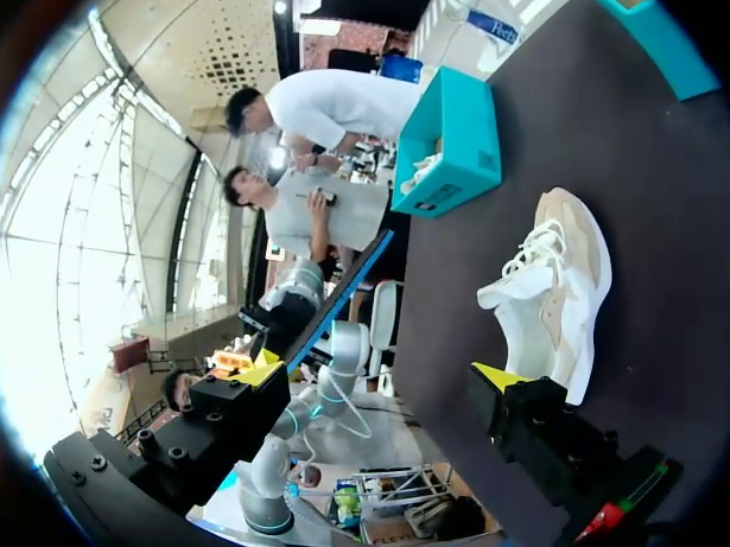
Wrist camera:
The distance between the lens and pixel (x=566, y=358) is 18.3 centimeters.
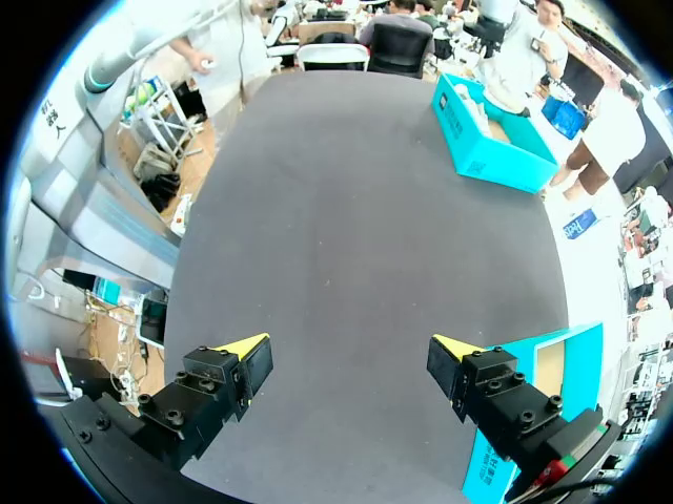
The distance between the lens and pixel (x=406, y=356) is 34.2 centimeters.
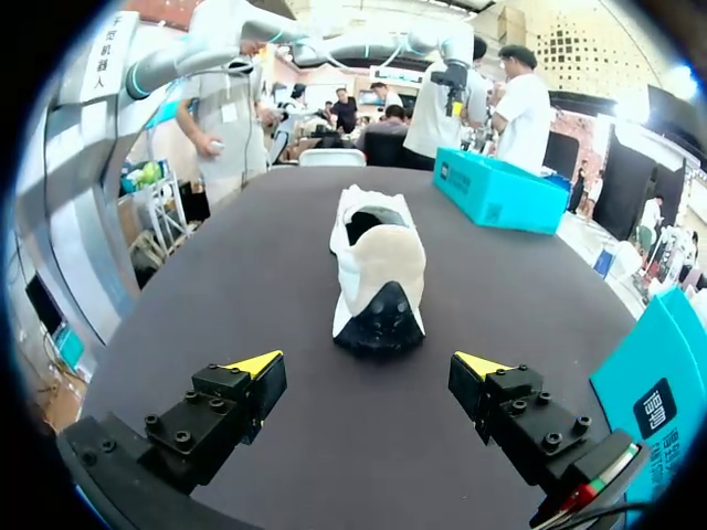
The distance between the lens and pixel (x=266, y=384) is 8.9 centimeters.
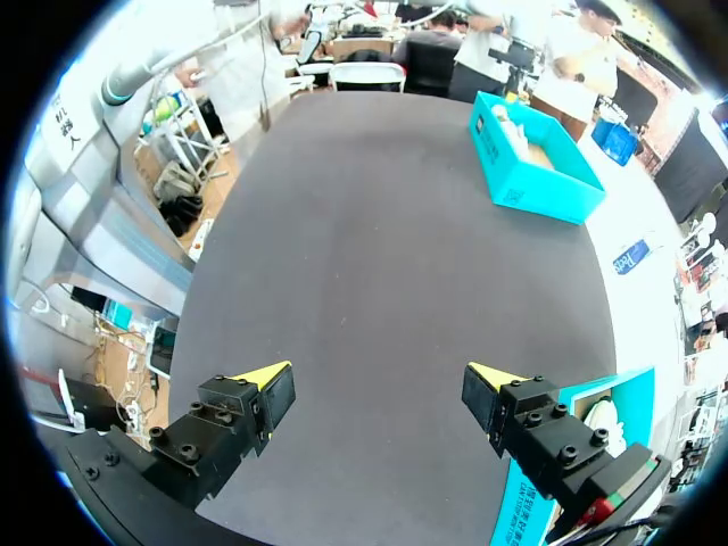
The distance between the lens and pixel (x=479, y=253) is 43.3 centimeters.
